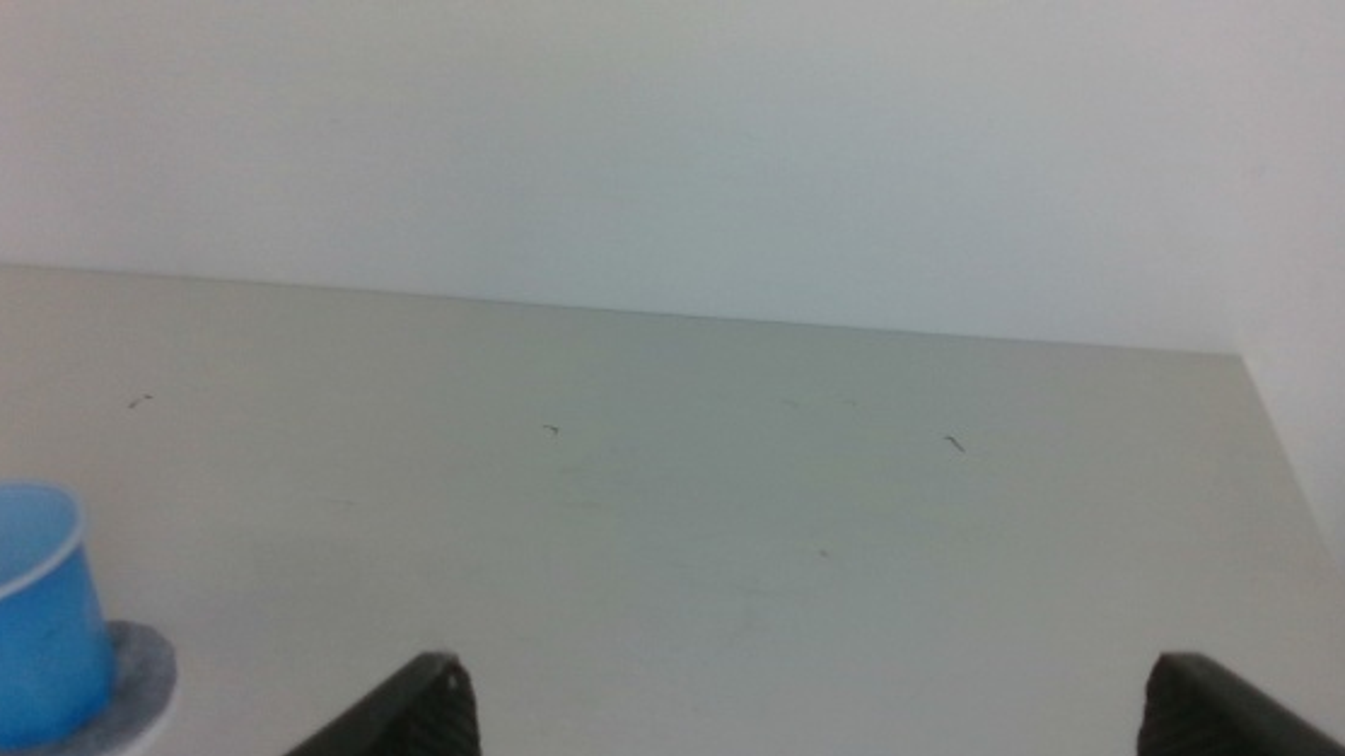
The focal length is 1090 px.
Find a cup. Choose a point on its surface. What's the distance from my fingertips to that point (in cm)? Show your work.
Where the fingertips would meet: pixel (807, 734), depth ≈ 11.9 cm
Cup: pixel (49, 665), depth ≈ 37.9 cm
Ahead = object depth - fingertip depth = 37.9 - 11.9 = 26.0 cm
Right of the fingertips ≈ -24.6 cm
Down from the fingertips ≈ 4.6 cm
Distance = √(ahead² + right² + down²) = √(26.0² + (-24.6)² + 4.6²) = 36.1 cm
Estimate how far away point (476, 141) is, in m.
0.639
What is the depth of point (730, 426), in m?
0.574
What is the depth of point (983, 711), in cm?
41.3
